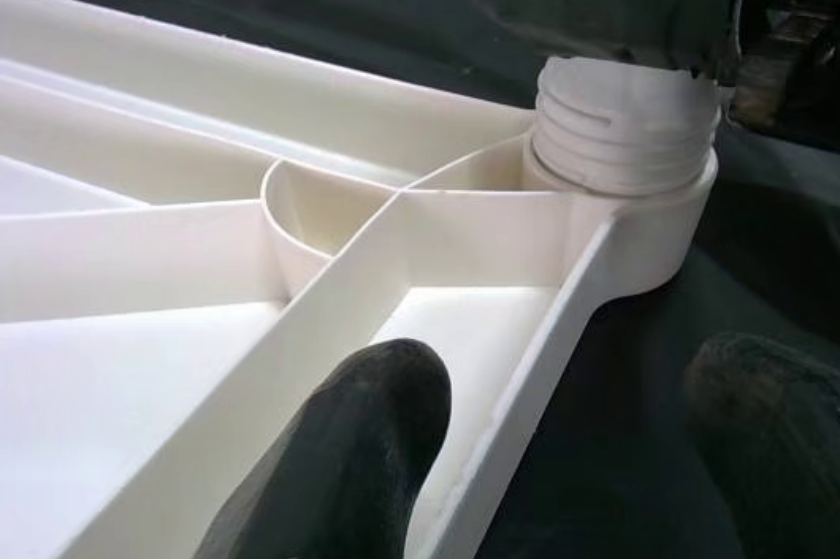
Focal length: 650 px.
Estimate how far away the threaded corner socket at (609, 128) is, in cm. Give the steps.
Real span: about 3.8 cm
Endpoints: (536, 118), (712, 142)
Apparent span = sqrt((712 - 536)^2 + (142 - 118)^2) = 178 px
Depth = focal length * real span / apparent span = 650 * 3.8 / 178 = 13.9 cm
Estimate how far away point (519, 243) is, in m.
0.148
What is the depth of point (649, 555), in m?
0.121
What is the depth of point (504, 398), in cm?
7.9
